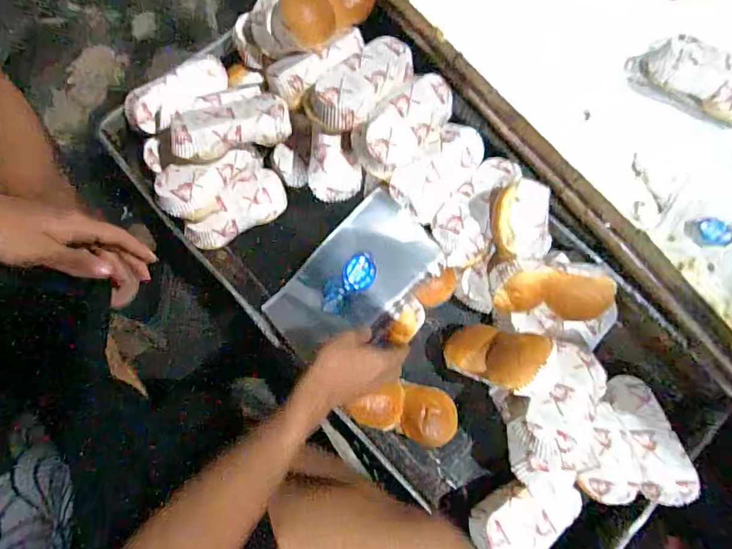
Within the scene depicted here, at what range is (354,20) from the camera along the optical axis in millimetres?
595

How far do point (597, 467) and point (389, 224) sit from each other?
1.168 ft

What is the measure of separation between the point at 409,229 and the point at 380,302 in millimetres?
95

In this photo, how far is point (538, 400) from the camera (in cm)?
51.4

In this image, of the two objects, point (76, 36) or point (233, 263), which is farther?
point (76, 36)

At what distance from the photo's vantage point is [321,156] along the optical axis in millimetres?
556

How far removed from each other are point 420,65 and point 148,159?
14.72 inches

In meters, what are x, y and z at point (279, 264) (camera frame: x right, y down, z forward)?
(-0.118, -0.014, 0.612)

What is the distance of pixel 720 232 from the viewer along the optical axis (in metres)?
0.562

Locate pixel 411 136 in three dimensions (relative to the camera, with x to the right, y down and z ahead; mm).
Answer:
(51, -161, 544)

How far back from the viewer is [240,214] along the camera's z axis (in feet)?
1.917

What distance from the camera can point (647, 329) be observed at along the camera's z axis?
2.114ft

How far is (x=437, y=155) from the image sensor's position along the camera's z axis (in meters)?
0.568

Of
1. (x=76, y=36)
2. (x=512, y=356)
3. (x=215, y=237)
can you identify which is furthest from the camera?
(x=76, y=36)

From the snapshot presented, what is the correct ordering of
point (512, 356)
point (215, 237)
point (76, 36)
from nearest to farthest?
point (512, 356)
point (215, 237)
point (76, 36)

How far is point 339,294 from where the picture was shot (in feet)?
1.910

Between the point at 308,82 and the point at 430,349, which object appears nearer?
the point at 308,82

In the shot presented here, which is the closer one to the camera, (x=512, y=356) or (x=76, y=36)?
(x=512, y=356)

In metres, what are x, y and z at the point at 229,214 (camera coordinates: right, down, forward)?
(-0.177, -0.079, 0.584)

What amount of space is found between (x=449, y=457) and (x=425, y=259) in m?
0.255

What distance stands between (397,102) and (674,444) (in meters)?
0.498

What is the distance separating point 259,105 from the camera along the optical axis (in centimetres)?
53.7

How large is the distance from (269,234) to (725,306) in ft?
1.772
